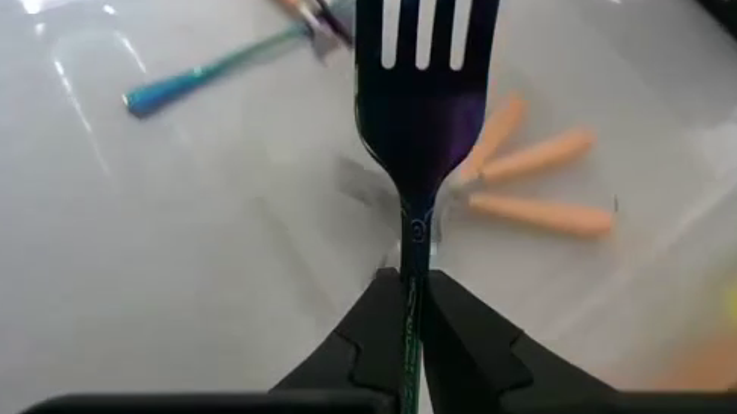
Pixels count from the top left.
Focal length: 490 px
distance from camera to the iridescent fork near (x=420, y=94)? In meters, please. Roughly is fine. Around 0.10 meters.
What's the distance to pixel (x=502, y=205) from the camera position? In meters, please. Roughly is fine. The camera is 0.33 meters from pixel (x=502, y=205).
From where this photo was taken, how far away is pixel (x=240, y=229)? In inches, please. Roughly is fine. Estimated at 12 inches.
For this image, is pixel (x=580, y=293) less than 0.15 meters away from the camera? no
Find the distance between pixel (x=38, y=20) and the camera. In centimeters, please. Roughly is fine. The depth is 32 centimeters.
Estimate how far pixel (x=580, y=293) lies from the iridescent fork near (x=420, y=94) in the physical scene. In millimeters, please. It comes to 280 millimeters.
